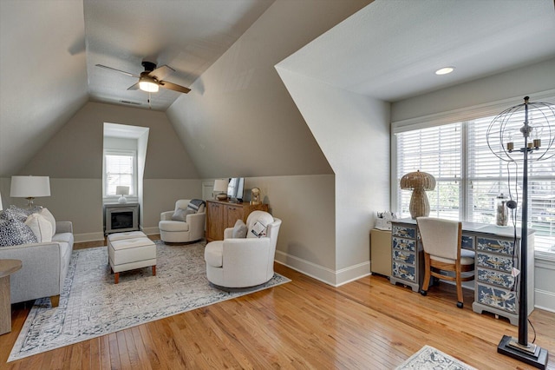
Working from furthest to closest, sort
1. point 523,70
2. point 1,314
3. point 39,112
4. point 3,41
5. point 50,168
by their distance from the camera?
1. point 50,168
2. point 39,112
3. point 523,70
4. point 1,314
5. point 3,41

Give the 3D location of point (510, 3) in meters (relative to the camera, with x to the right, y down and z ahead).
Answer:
(1.66, -1.29, 1.88)

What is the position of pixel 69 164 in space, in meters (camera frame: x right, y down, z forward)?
(-4.53, -0.44, 5.78)

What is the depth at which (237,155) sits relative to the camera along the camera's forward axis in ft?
16.8

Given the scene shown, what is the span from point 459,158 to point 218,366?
3676 millimetres

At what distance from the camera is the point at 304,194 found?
405 cm

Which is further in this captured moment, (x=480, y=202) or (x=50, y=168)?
(x=50, y=168)

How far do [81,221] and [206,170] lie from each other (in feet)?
10.0

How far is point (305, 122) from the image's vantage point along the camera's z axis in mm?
3295

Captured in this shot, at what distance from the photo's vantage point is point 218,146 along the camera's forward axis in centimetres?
541

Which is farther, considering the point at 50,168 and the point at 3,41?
the point at 50,168

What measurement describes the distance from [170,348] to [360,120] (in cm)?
354

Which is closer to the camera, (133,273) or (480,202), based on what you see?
(480,202)

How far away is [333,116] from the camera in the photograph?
3.54 meters

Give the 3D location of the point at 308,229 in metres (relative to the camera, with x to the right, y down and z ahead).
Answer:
(0.46, 0.67, 3.99)

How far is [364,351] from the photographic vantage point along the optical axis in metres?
2.18

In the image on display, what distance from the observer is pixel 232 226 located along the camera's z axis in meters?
4.83

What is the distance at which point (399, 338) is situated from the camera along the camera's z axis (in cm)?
236

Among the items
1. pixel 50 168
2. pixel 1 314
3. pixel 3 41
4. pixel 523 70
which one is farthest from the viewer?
pixel 50 168

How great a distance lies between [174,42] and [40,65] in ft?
4.28

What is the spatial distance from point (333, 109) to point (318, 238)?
1.81m

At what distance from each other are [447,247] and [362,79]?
2.22 metres

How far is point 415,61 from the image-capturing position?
2803 mm
